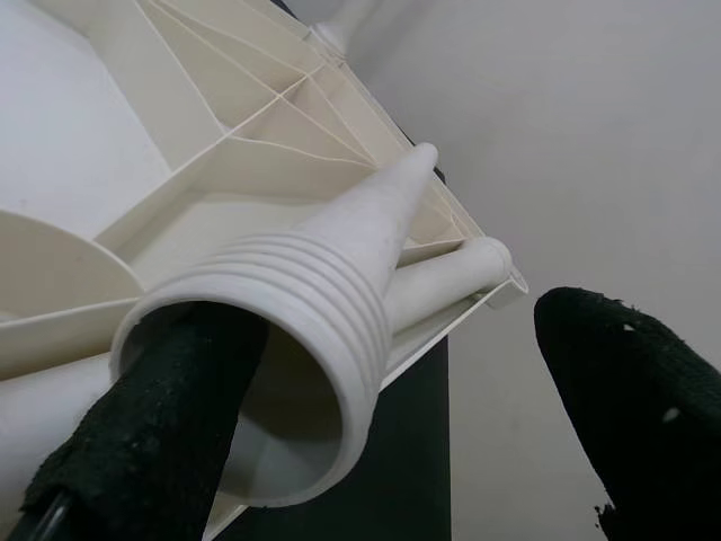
Determine whether the point at (69, 409) is positioned at a distance of less than 46 millimeters from the camera.
A: No
B: Yes
Answer: A
Is the point at (92, 50) or the point at (83, 458) the nearer one?
A: the point at (83, 458)
B: the point at (92, 50)
Answer: A
Does the point at (302, 485) lie farther from the camera than the point at (667, 419)?
A: No
B: Yes
Answer: B
how far apart the point at (69, 409) and the point at (327, 343)
A: 334 millimeters
B: 177 millimeters
C: 49 millimeters
D: 93 millimeters
Answer: C
Say the depth of the point at (194, 423).
A: 43 millimeters
B: 63 millimeters
Answer: B
Find the distance between the point at (327, 343) and the camera.
A: 72 millimeters
B: 101 millimeters
Answer: A
